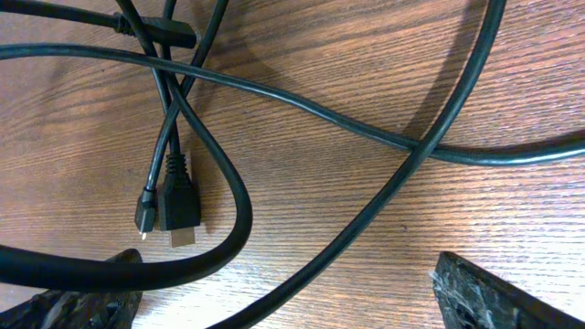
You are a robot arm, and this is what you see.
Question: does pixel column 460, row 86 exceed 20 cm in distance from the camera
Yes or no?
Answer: no

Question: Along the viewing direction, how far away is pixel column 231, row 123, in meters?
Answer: about 0.166 m

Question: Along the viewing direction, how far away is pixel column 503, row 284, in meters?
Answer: about 0.071 m

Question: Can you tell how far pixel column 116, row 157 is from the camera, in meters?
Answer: about 0.207 m

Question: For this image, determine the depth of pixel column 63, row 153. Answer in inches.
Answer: about 9.2 in

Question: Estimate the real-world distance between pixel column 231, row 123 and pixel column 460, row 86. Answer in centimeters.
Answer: about 11.2 cm

